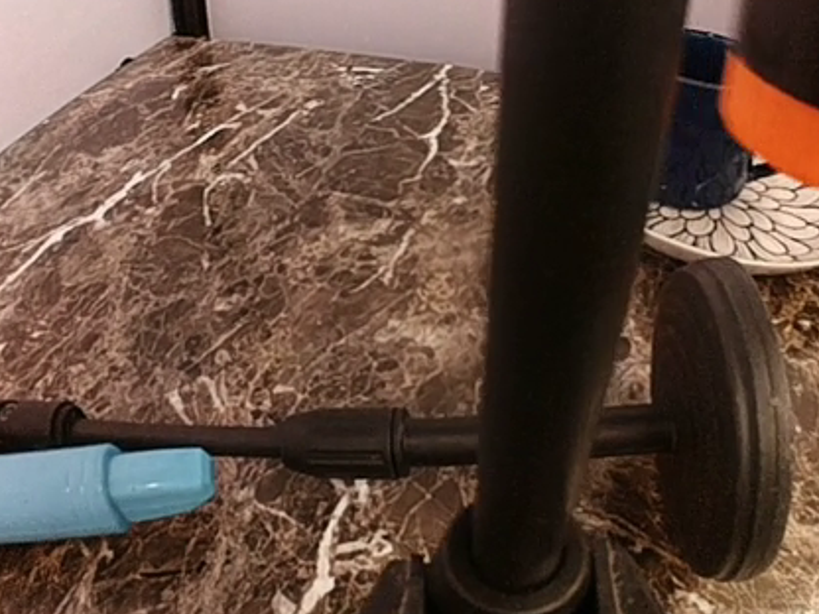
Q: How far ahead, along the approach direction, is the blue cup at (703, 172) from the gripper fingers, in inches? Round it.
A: About 12 in.
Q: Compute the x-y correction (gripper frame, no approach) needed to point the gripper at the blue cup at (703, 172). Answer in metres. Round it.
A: 0.12 m right, 0.04 m down.
